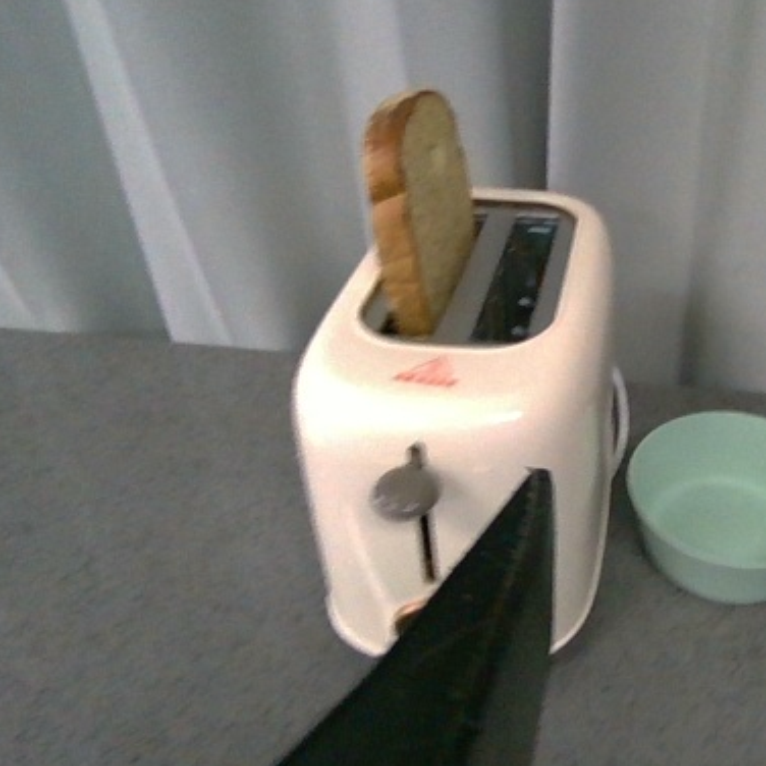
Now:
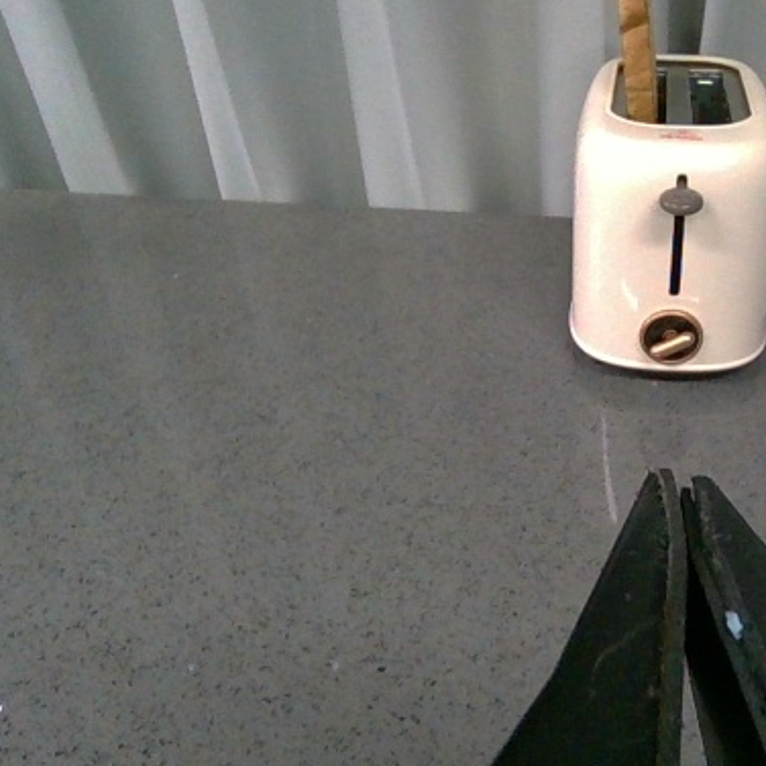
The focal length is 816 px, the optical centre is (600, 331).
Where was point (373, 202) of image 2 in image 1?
[174, 332]
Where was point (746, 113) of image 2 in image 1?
[552, 311]
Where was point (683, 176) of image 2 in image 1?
[419, 446]
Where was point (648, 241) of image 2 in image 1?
[385, 521]
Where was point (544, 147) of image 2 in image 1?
hidden
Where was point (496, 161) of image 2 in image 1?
[317, 292]
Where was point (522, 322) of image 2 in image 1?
[289, 548]
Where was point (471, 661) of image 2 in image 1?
out of view
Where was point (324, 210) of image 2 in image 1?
[114, 343]
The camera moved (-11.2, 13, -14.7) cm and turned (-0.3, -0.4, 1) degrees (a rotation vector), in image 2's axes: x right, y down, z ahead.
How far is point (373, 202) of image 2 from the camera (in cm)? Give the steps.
In image 1: (174, 332)
Lens distortion: small
With the camera's turn undone = (174, 332) rotated by (0.3, 0.4, -1) degrees = (181, 335)
Shift in x = 181 − 373 = -192 px
Pixels from centre = 181 − 600 = -419 px
Depth = (focal length × move right − pixels from centre × move ahead) ÷ shift = (816 × (-11.2) − (-419) × (-14.7)) ÷ (-192) = (-9139.2 − 6159.3) ÷ (-192) = -15298.5 ÷ (-192) = 79.7 cm
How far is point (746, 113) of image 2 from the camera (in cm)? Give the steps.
In image 1: (552, 311)
Lens distortion: small
With the camera's turn undone = (552, 311) rotated by (0.3, 0.4, -1) degrees = (557, 308)
Shift in y = 308 − 113 = 195 px
Pixels from centre = 308 − 331 = -23 px
Depth = (focal length × move down − pixels from centre × move ahead) ÷ shift = (816 × 13 − (-23) × (-14.7)) ÷ 195 = (10608 − 338.1) ÷ 195 = 10269.9 ÷ 195 = 52.7 cm
